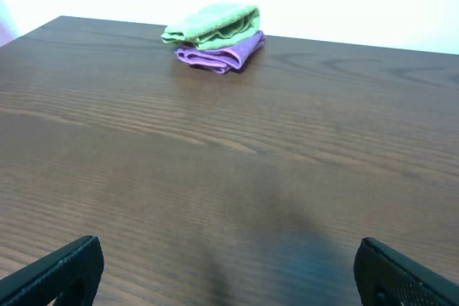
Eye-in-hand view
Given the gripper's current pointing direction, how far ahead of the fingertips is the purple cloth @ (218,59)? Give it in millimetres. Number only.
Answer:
386
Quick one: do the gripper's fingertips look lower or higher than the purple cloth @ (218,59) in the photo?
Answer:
lower
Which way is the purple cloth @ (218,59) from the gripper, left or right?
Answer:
left
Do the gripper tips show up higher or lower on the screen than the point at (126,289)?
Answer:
higher
